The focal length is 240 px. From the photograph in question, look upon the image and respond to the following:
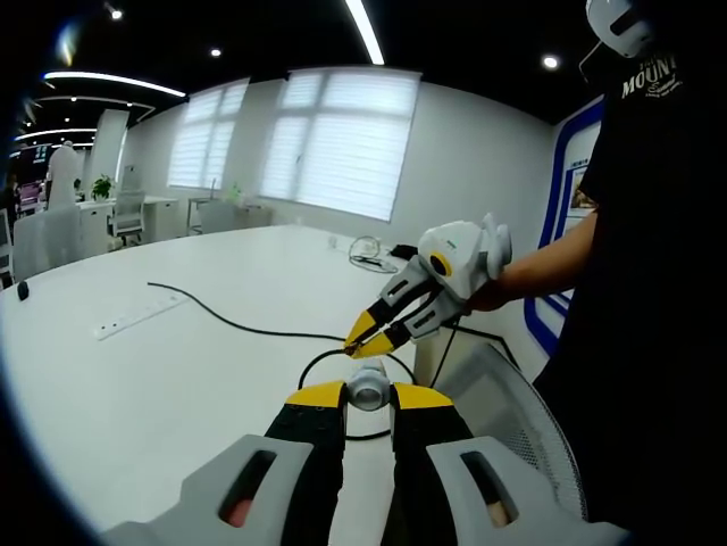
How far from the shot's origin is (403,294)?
26.4 cm

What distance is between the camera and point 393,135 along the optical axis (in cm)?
227.8

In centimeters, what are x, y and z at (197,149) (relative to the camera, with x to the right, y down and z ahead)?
(-286.6, -211.3, 289.6)

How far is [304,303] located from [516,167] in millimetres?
2480

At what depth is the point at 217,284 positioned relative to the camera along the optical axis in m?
0.627

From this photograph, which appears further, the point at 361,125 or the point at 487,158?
the point at 361,125

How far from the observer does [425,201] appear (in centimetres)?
232.6

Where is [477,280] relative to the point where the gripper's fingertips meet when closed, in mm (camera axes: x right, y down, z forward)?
(100, -53, 92)

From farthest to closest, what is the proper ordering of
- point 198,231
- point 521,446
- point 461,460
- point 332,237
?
point 198,231, point 332,237, point 521,446, point 461,460

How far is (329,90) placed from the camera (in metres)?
2.291

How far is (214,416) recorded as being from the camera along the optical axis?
24.4cm

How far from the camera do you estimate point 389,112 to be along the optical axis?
2.219 meters

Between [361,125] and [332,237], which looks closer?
[332,237]

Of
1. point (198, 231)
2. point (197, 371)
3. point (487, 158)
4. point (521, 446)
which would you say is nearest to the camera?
point (521, 446)

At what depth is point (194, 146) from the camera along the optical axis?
2895 millimetres

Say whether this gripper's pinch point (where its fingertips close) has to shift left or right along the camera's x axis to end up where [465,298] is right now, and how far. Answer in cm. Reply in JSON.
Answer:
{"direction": "right", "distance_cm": 9.3}

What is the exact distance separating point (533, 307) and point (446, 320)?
7.144 feet

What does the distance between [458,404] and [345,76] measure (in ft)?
10.712

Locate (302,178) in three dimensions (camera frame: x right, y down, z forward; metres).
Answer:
(-0.757, -1.142, 2.608)

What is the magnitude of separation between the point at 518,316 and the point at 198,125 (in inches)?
216.31

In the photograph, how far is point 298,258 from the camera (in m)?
1.091

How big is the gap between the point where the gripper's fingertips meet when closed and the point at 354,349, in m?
0.146

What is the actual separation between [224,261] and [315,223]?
1.916 m

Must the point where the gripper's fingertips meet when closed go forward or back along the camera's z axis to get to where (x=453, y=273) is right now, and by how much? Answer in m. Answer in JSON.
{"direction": "forward", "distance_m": 0.092}

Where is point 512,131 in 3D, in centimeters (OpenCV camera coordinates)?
(156.8, -154.1, 189.3)

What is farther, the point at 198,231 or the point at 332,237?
the point at 198,231

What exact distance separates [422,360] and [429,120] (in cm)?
237.1
